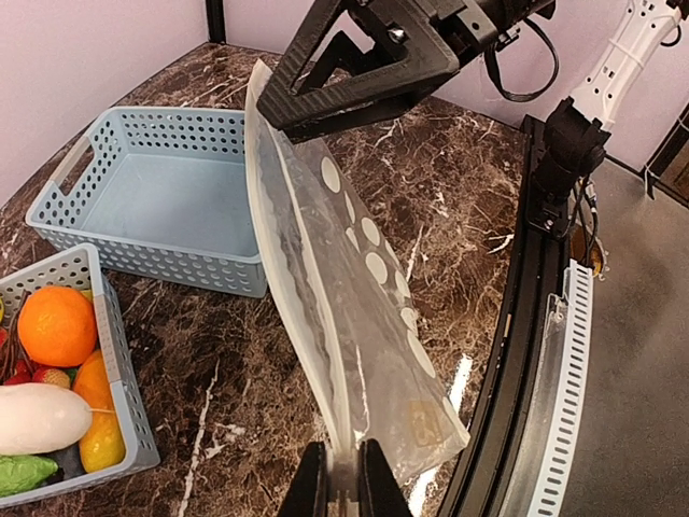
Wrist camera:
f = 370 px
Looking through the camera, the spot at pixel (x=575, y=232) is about 45.4 centimeters away.
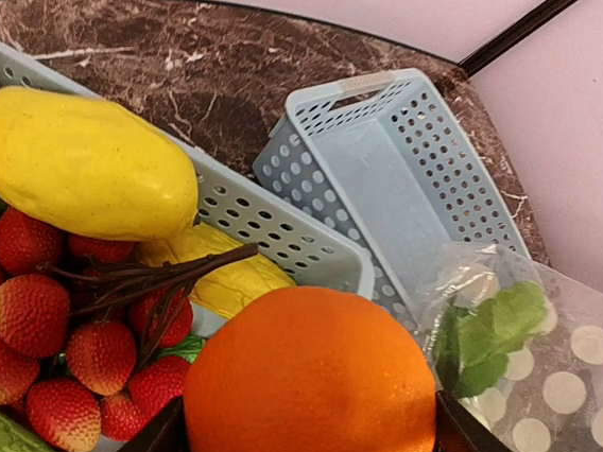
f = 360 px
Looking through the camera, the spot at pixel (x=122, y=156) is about 12.6 centimeters away.
